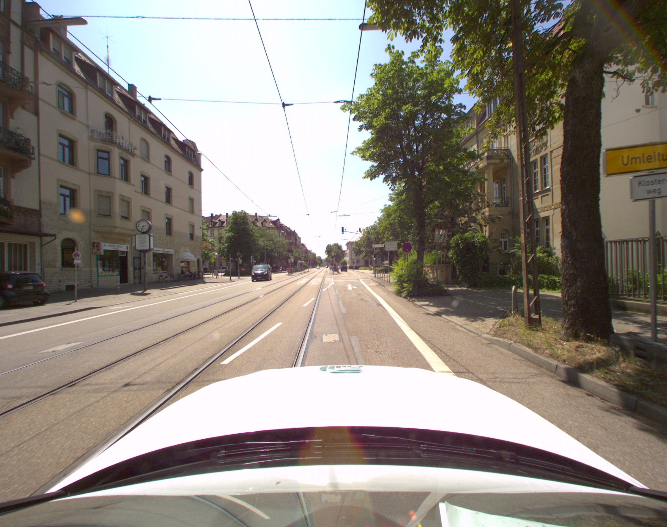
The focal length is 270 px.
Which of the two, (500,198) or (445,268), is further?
(500,198)

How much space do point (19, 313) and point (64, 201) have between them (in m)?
12.2

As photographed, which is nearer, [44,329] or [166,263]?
[44,329]

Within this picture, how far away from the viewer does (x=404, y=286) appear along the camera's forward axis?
561 inches

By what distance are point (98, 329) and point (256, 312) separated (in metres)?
4.13

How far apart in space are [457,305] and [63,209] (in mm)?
25217

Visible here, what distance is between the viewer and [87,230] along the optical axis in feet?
65.5

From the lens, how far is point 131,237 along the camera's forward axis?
24162 mm

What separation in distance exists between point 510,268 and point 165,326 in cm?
2227

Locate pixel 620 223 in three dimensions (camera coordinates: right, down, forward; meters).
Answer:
(17.36, -2.36, 15.78)

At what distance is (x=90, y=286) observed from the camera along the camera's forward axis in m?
19.9

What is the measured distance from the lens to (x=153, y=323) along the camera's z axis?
773 cm

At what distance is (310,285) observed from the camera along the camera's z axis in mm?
21079

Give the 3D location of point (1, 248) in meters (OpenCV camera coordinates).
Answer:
(-18.16, -0.83, 14.97)

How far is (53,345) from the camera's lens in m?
5.75

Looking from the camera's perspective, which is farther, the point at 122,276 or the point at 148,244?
the point at 122,276

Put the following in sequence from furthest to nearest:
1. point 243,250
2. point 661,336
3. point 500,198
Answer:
point 243,250
point 500,198
point 661,336

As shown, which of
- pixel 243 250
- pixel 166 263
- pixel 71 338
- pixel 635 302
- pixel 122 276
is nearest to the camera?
pixel 71 338

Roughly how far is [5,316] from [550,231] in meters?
27.2

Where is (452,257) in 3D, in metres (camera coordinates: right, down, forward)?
(8.94, -0.39, 19.81)

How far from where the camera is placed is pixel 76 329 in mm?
7362

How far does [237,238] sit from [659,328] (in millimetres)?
55106

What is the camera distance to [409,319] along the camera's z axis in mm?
7711
